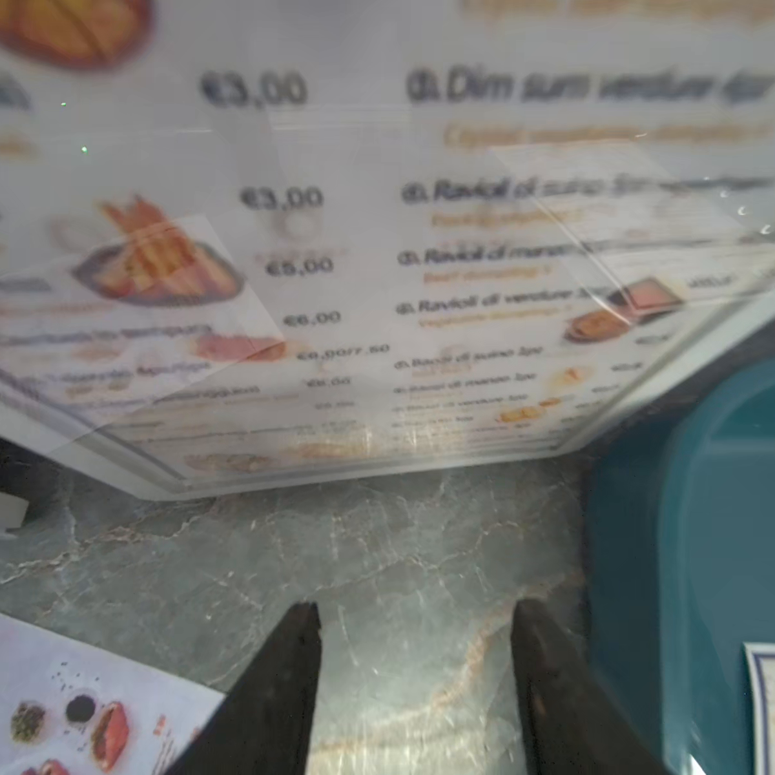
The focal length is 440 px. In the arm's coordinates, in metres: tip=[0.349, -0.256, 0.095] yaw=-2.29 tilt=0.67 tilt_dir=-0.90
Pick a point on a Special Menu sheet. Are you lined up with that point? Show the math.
Special Menu sheet: at (270, 237)
Spot straight below the gripper: (379, 557)
Offset right in the image: about -0.025 m
Offset up in the image: about 0.063 m
Image right, in the arm's axes = (cos(yaw), sin(yaw)) = (cos(-2.29), sin(-2.29)) = (-0.659, -0.752)
Image up, in the arm's axes = (-sin(yaw), cos(yaw)) = (0.752, -0.659)
Move = offset right * image right + offset up * image up = -0.025 * (-0.659, -0.752) + 0.063 * (0.752, -0.659) = (0.064, -0.023) m
New position = tip + move = (0.349, -0.256) + (0.064, -0.023) = (0.413, -0.279) m
Distance to move = sqrt(0.064^2 + (-0.023)^2) = 0.068 m
Lined up (within 0.02 m)? 0.068 >= 0.02, so no
